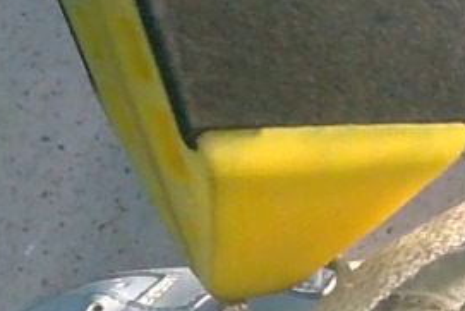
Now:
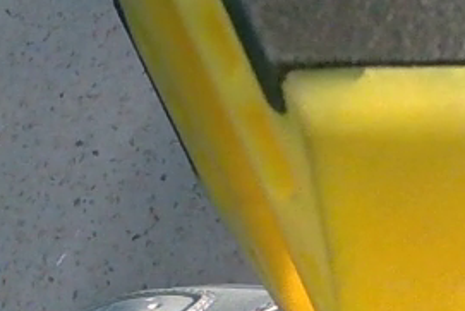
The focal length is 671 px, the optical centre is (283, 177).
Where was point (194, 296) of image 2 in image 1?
[159, 276]
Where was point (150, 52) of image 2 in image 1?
moved
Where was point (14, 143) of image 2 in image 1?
out of view
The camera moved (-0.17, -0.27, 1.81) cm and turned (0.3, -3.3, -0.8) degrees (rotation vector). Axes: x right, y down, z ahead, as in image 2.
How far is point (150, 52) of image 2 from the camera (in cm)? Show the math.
In image 1: it moved, so can't triangulate
Estimated depth ≈ 10.2 cm
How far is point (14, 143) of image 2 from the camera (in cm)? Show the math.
In image 1: out of view, so can't triangulate
Estimated depth ≈ 31.5 cm
